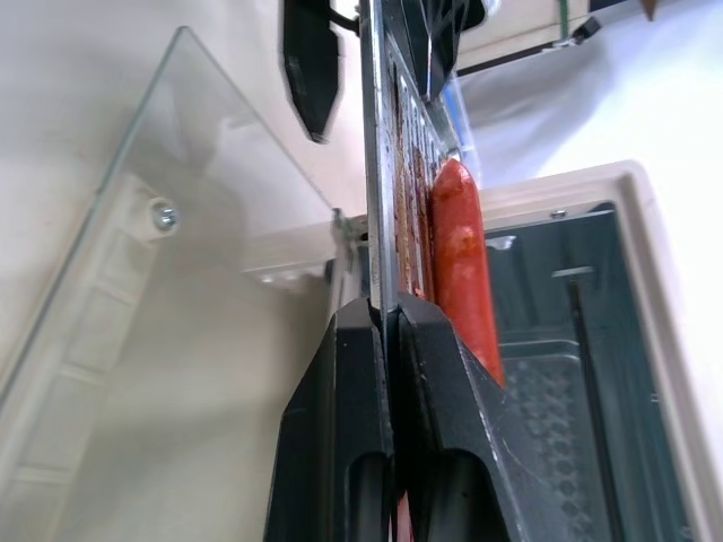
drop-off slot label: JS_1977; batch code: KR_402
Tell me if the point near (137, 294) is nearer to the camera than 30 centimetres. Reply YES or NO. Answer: YES
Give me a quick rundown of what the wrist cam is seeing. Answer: Black gripper jaws come up from the bottom, next to a slotted metal piece with a red sausage against it. On the right is a dark recessed basin with a light rim, and on the left a clear panel over a beige surface. A few black parts hang in at the top.
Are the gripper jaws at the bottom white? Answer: No, they're black.
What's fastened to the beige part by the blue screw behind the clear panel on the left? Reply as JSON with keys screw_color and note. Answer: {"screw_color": "silver", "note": "The screw on the left is silver metal, not blue; can't tell what it fastens."}
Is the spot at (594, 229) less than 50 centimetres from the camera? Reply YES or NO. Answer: YES
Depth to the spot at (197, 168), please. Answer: Roughly 24.3 centimetres.
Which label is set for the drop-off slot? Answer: The drop-off slot label is JS_1977.
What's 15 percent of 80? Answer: 15 percent of 80 is 12.
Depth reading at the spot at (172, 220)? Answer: The spot at (172, 220) sits about 21.8 centimetres away.
